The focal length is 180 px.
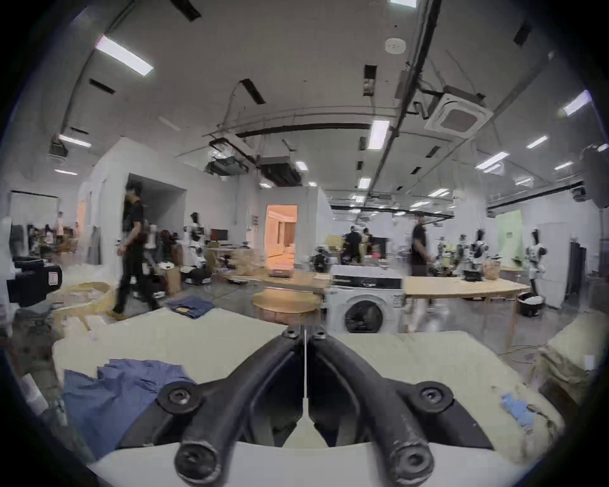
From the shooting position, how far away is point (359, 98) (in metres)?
3.89

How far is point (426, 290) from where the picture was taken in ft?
4.09

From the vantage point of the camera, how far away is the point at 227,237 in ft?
18.57

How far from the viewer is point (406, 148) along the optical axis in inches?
235.80

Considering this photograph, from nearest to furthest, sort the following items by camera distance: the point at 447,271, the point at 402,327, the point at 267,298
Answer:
the point at 402,327, the point at 267,298, the point at 447,271

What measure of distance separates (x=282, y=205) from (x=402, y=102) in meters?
5.19

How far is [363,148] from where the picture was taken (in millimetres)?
6718

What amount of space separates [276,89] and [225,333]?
18.240 feet

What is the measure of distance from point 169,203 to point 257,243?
135.58 inches

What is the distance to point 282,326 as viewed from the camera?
3.332 feet

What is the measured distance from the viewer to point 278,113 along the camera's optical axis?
467.5 centimetres

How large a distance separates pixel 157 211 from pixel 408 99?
6855 mm

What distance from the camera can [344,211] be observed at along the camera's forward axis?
8631mm

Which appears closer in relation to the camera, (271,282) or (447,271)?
(271,282)

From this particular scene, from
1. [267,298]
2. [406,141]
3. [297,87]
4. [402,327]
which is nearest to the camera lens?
[402,327]

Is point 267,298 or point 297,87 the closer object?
point 267,298

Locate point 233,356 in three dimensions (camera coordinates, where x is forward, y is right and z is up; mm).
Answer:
(637, -302, -483)

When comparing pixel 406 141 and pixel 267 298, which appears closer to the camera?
pixel 267 298

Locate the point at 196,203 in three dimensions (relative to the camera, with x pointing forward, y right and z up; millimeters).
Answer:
(4615, -3190, 1188)

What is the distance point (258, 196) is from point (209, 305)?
5.99 meters

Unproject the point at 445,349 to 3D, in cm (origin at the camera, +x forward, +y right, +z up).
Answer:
(63.1, 72.1, -54.3)

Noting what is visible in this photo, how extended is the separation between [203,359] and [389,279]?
1.30m

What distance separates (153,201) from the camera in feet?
13.38
